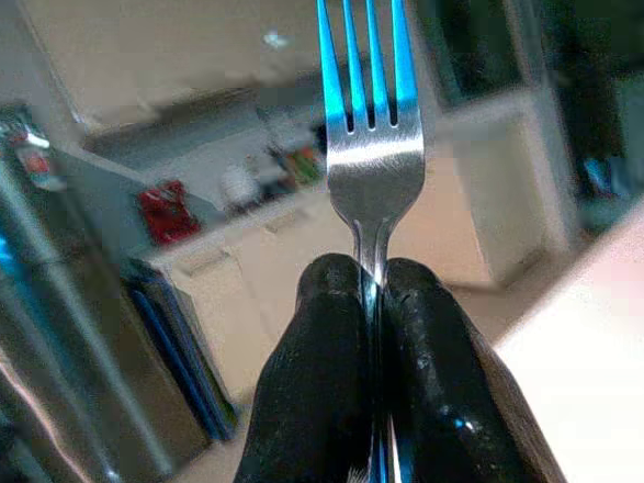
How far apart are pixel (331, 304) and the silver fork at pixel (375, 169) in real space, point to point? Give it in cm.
About 4.8 cm.

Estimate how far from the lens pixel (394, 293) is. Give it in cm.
About 8.4 cm.

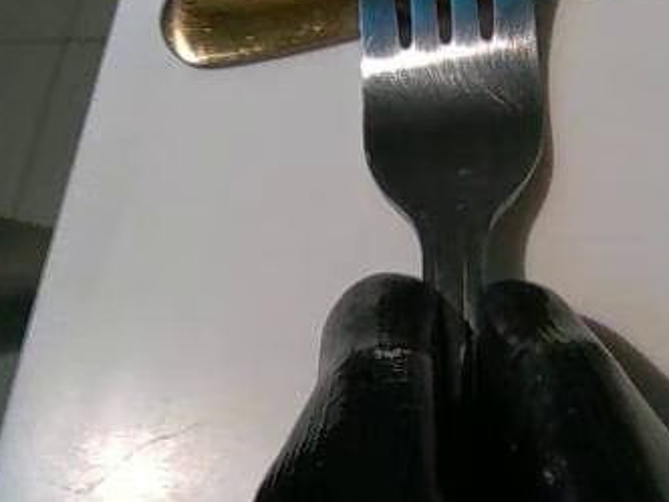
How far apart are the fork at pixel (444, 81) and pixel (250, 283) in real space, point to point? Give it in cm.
About 3.9 cm.

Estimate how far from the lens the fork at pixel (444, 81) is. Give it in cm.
About 11.6 cm.

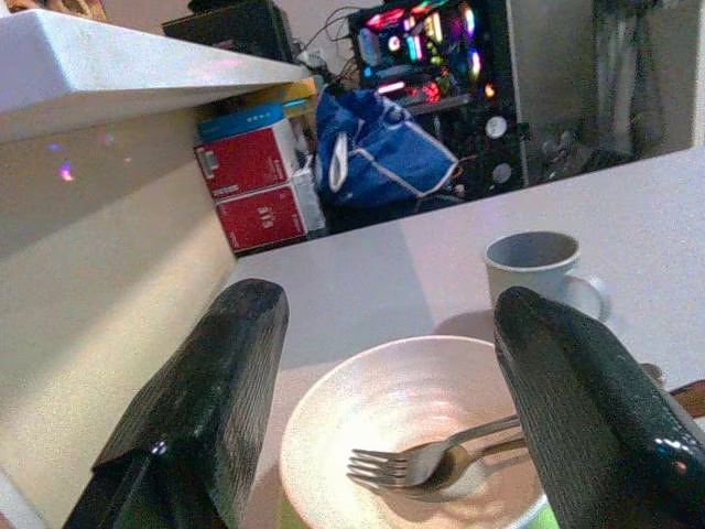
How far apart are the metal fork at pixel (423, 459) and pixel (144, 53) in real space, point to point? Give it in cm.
About 31.0 cm.

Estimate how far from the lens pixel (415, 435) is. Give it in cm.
About 28.9 cm.

